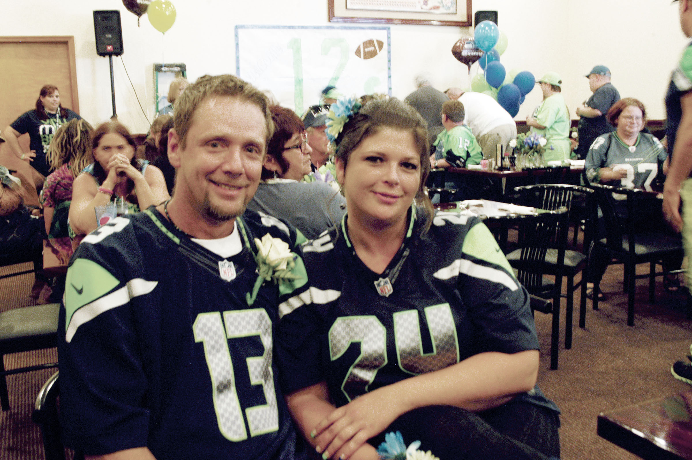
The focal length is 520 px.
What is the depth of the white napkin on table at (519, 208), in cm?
311.7
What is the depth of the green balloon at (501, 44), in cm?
804.7
